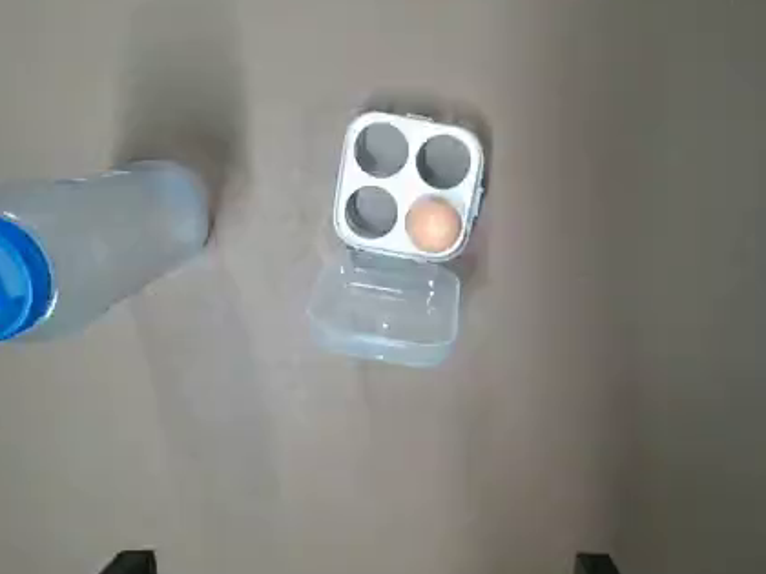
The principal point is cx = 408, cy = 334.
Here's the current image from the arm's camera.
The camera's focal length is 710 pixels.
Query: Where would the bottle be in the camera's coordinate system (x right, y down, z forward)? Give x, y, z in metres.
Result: (-0.186, -0.037, 0.347)
